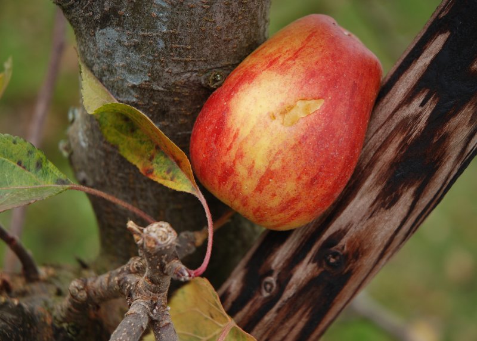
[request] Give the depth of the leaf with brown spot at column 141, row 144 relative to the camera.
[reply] 28.3 centimeters
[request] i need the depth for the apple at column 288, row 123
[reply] 25.9 centimeters
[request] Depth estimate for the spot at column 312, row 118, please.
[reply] 26.0 centimeters
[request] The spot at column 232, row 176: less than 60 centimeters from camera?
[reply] yes
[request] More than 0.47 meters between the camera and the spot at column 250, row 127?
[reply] no
